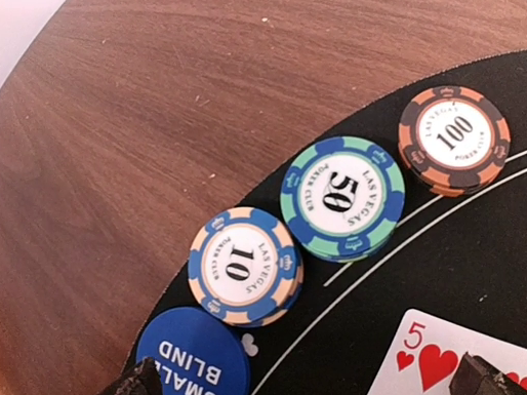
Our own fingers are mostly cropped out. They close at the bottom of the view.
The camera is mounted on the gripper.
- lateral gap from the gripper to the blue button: 1.5 in to the left
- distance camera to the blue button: 4.4 in
